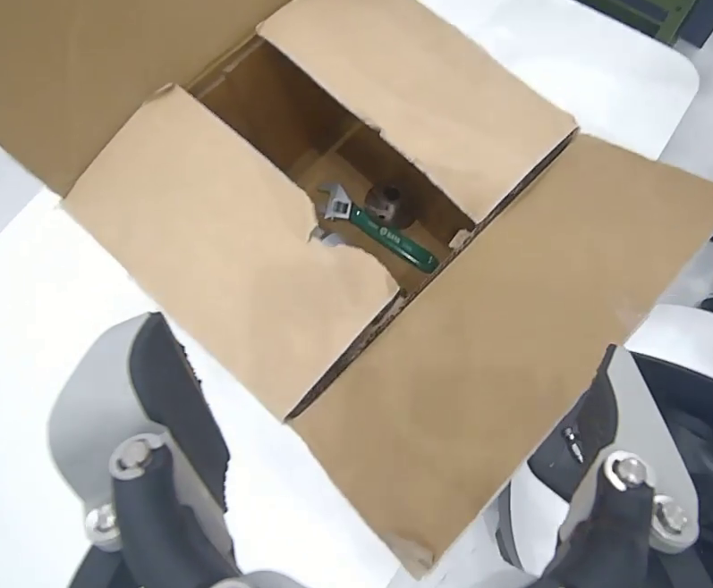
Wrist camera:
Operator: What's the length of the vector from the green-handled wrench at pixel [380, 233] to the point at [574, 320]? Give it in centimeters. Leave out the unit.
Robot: 25.2
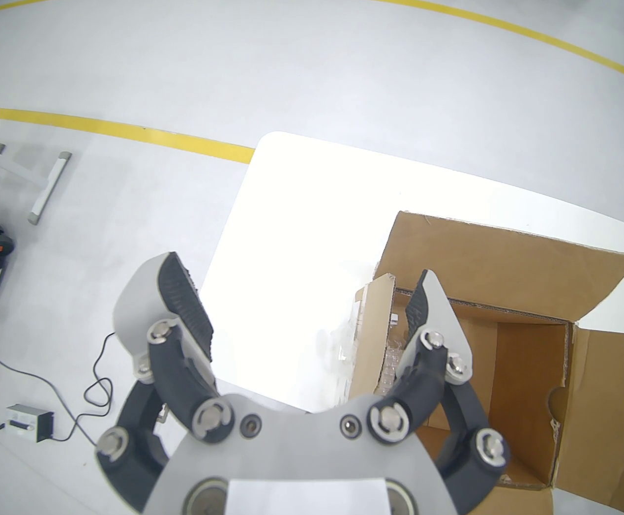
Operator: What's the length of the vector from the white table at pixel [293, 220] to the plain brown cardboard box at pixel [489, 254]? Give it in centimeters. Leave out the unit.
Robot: 37.4
